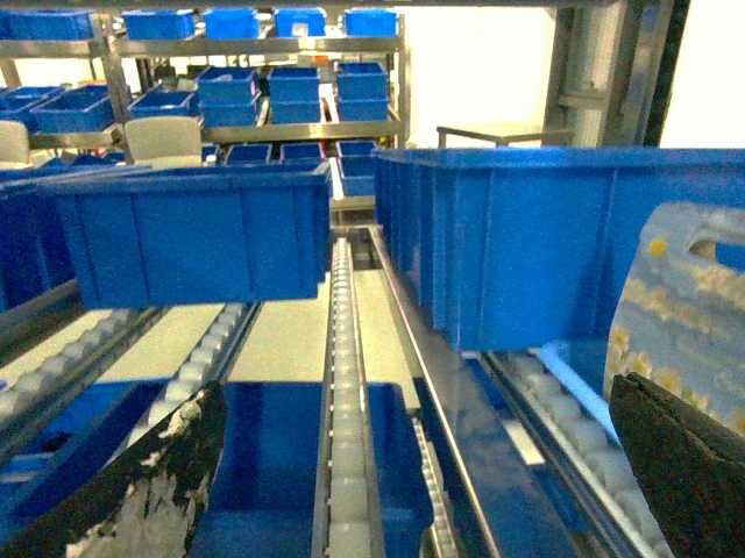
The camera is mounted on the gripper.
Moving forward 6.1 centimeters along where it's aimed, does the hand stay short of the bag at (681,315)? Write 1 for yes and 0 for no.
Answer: 1
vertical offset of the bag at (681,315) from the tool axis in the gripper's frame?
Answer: Down: 8.0 centimeters.
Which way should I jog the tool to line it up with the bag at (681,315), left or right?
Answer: Right.
